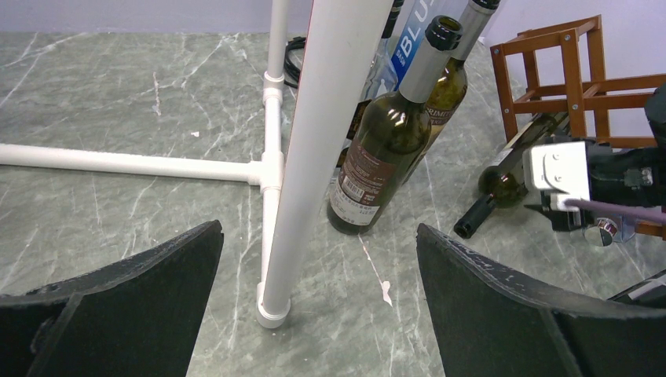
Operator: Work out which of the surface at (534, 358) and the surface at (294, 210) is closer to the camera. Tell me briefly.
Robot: The closer one is the surface at (534, 358).
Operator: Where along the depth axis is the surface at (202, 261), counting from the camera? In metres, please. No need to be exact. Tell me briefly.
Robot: Its depth is about 0.13 m.
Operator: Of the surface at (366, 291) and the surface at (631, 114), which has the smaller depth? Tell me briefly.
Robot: I'd say the surface at (366, 291).
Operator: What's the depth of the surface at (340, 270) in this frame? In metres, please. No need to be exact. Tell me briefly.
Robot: I'd estimate 0.44 m.
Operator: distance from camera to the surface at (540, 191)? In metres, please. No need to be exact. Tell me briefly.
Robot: The camera is 0.31 m from the surface at (540, 191).
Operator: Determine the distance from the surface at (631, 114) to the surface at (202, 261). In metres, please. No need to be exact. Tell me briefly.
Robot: It's about 0.90 m.
